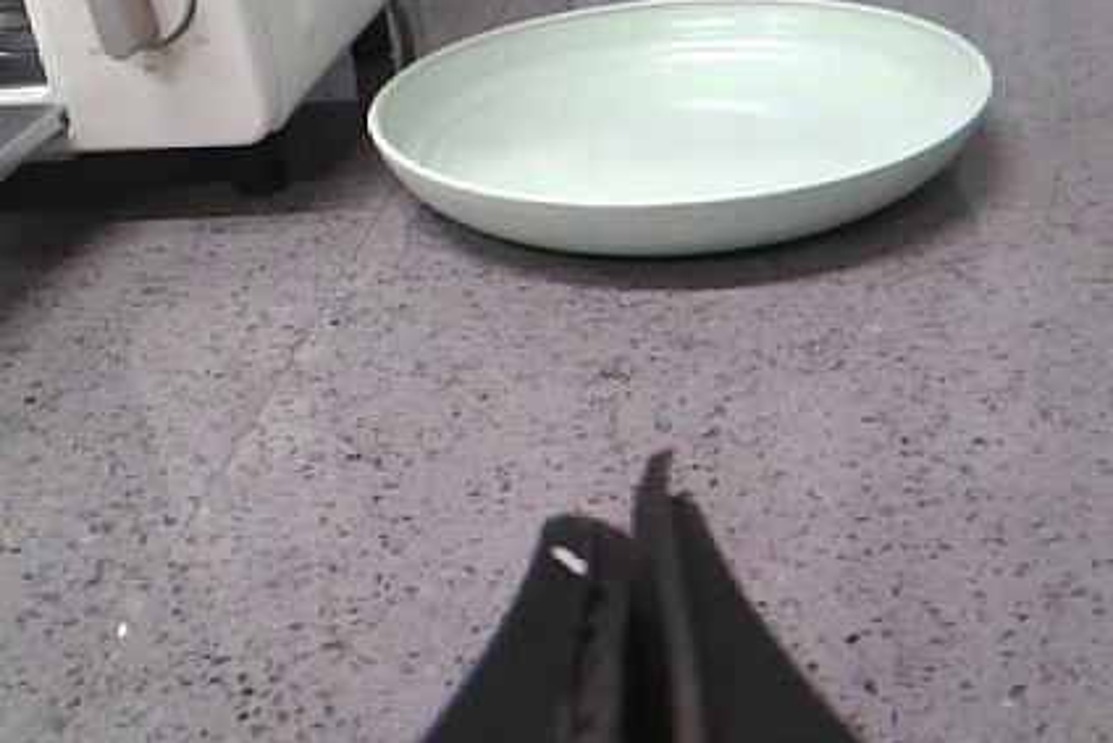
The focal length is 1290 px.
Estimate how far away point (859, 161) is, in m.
0.404
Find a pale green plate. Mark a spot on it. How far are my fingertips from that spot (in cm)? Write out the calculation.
Where the fingertips would meet: pixel (634, 610), depth ≈ 11.7 cm
Pale green plate: pixel (675, 127), depth ≈ 44.8 cm
Forward = object depth - fingertip depth = 44.8 - 11.7 = 33.1 cm
Right of the fingertips ≈ 2.3 cm
Down from the fingertips ≈ -7.7 cm
Straight-line distance = √(forward² + right² + down²) = √(33.1² + 2.3² + (-7.7)²) = 34.1 cm
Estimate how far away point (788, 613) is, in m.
0.234
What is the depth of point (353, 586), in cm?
25.0
